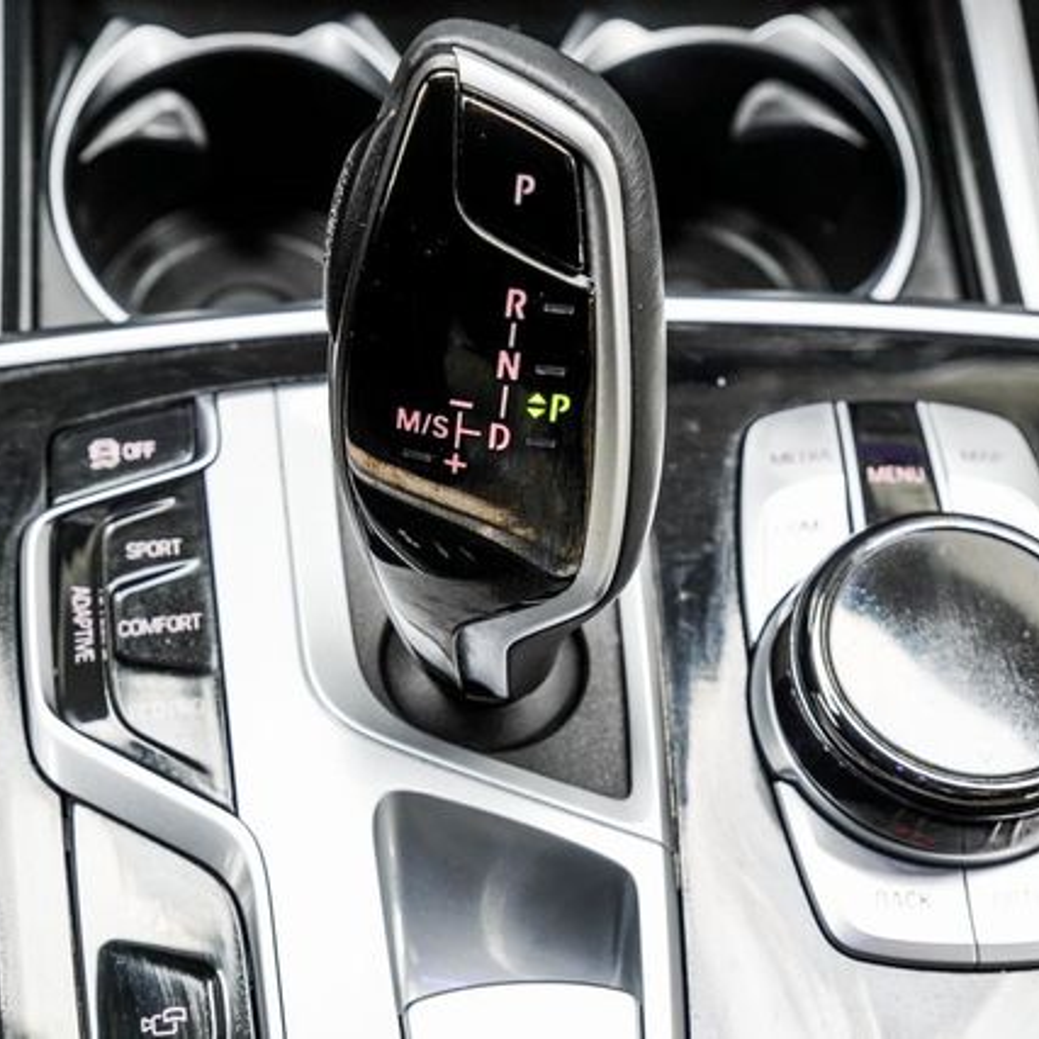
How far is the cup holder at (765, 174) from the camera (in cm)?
47.2
